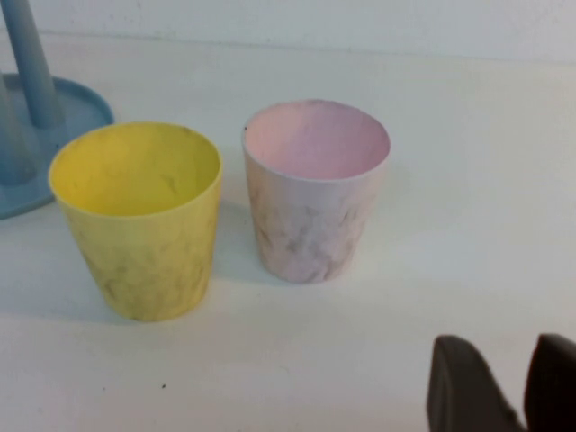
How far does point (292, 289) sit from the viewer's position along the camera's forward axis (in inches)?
12.16

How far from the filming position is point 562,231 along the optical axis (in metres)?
0.362

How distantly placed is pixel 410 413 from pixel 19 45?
0.342 metres

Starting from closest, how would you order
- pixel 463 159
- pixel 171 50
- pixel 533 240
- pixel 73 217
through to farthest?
1. pixel 73 217
2. pixel 533 240
3. pixel 463 159
4. pixel 171 50

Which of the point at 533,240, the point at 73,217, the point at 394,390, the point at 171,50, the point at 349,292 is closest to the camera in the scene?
the point at 73,217

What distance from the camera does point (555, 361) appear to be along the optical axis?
0.354 ft

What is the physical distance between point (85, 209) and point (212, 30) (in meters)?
0.345

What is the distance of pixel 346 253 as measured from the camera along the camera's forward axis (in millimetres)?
303

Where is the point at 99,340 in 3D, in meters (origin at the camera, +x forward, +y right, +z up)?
(0.276, -0.094, -0.057)

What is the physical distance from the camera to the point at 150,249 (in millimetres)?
240

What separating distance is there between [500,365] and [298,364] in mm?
103

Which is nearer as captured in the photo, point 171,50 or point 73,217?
point 73,217

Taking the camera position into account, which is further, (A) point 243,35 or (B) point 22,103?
(A) point 243,35

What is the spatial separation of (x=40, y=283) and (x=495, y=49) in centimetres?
48.5

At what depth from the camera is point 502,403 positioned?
0.088 m

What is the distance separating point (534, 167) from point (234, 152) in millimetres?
227

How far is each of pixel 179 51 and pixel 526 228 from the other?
0.358 m

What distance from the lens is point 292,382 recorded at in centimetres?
26.4

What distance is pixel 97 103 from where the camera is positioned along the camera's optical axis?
1.437ft

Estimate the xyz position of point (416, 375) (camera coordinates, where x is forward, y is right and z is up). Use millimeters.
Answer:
(271, 64, -73)

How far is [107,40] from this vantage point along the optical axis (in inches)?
21.40

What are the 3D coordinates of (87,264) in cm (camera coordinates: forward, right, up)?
(26.0, -9.4, -1.7)

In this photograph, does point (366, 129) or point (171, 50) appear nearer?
point (366, 129)
